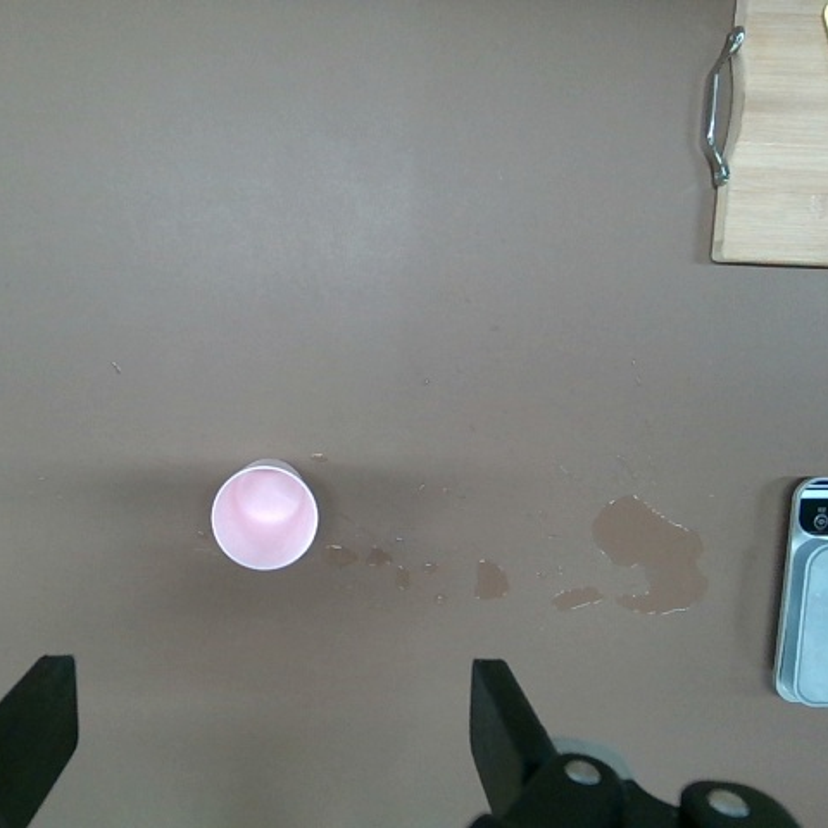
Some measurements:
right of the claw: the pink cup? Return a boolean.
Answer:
false
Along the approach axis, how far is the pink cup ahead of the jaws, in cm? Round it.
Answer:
39 centimetres
